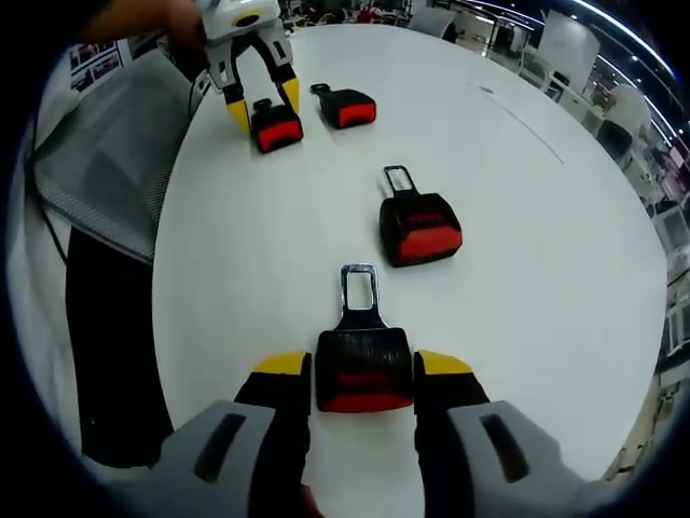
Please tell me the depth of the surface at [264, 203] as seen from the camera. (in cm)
18.0
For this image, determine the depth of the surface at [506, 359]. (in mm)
122
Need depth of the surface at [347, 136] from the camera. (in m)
0.229
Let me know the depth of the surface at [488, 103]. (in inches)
13.3
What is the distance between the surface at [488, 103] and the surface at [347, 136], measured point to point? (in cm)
37.3
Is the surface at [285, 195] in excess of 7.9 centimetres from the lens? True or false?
True
